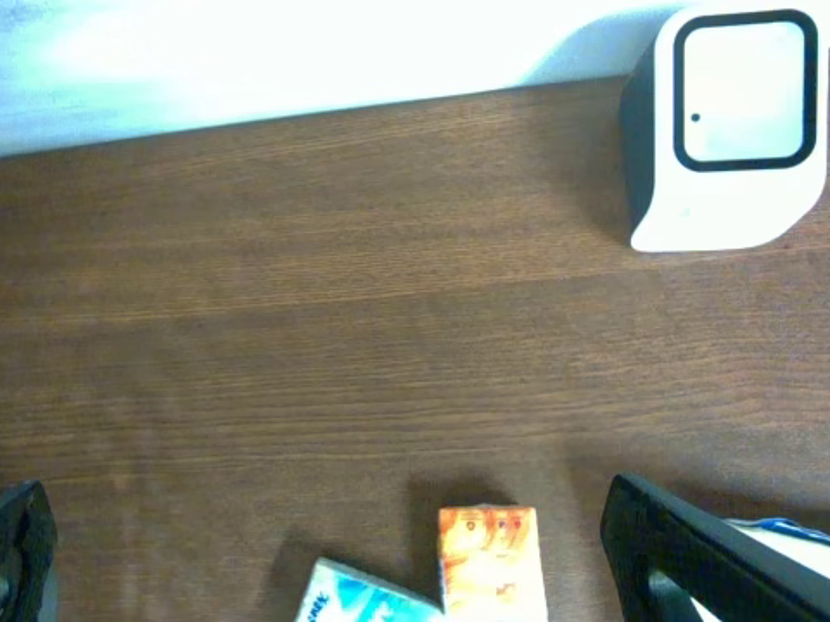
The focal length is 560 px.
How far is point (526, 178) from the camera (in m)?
0.39
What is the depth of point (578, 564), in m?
0.32
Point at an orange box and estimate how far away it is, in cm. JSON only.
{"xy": [493, 586], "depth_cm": 29.9}
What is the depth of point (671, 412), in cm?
34.1
